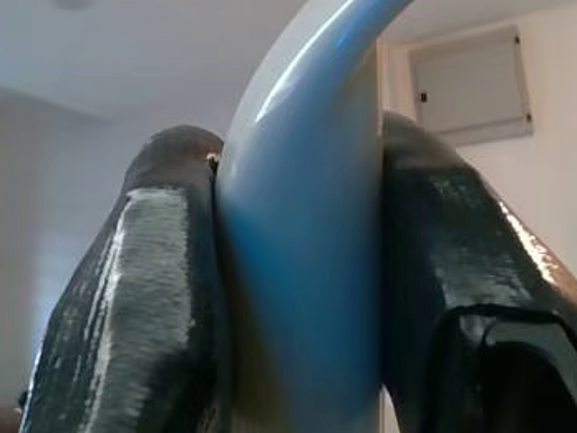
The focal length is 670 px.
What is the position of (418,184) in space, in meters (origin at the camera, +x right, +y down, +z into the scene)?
(0.014, -0.003, 0.073)

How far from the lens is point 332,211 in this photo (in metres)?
0.070

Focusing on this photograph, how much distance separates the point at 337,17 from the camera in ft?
0.214

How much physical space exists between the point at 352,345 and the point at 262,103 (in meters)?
0.028

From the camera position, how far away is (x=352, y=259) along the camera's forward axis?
0.073 metres

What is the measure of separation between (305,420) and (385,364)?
0.011 metres

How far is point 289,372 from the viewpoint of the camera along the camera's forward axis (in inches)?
3.00

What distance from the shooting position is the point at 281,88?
0.067 metres

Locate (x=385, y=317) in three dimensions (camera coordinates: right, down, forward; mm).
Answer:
(10, 11, 77)

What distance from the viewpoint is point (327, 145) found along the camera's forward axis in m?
0.068

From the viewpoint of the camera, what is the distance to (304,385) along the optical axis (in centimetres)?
7.7

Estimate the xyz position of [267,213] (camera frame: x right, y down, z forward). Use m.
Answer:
(-0.002, 0.000, 0.070)

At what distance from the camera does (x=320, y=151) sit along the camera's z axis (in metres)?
0.068

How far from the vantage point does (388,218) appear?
0.074m
